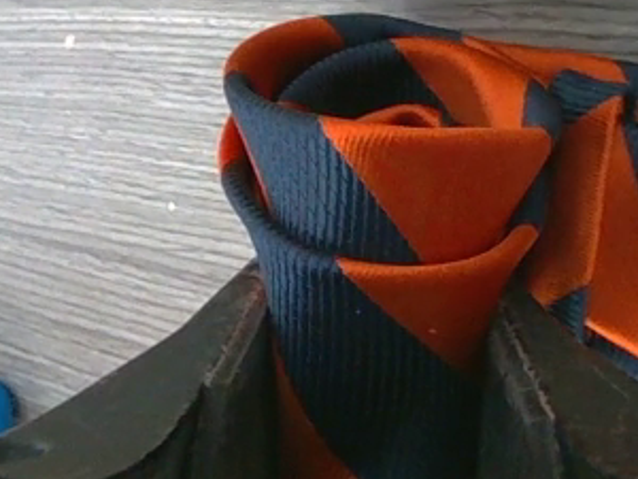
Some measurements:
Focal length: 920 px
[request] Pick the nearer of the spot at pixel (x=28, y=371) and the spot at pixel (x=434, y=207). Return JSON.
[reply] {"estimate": "spot at pixel (x=434, y=207)"}
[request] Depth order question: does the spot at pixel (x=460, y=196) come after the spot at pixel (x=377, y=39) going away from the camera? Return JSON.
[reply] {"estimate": false}
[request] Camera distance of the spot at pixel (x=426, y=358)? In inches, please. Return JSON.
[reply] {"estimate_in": 4}
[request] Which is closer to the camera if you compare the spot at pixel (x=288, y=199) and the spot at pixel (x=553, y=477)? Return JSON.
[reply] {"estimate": "spot at pixel (x=553, y=477)"}
